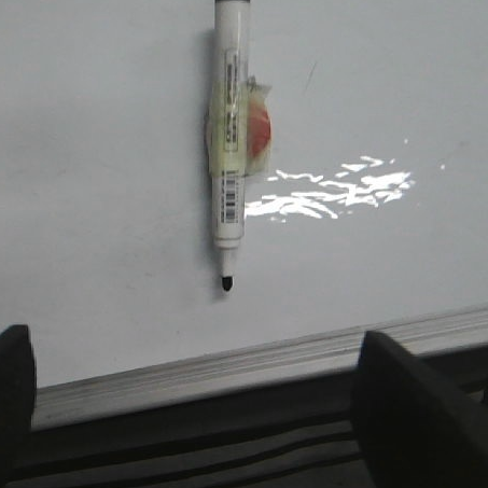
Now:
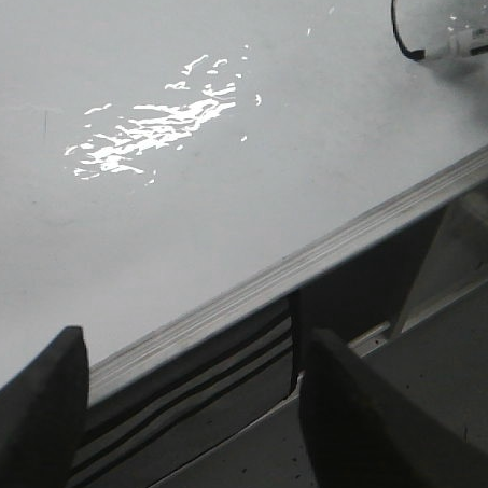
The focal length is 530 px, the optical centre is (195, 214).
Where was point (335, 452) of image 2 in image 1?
on the gripper
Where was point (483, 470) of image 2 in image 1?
on the gripper
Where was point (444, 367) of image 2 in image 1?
out of view
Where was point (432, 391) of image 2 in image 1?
out of view
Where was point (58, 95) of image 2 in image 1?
[325, 50]
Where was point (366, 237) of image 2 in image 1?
out of view
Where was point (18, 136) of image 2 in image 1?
[274, 82]
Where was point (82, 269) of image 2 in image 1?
[295, 237]
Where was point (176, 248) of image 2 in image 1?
[401, 244]
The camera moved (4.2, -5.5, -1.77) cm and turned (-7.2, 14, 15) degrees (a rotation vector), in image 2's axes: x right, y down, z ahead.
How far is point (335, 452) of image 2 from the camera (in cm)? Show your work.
In image 1: it moves with the camera, so can't triangulate
Depth ≈ 9.3 cm
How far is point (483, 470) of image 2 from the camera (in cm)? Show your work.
In image 1: it moves with the camera, so can't triangulate
Depth ≈ 6.7 cm
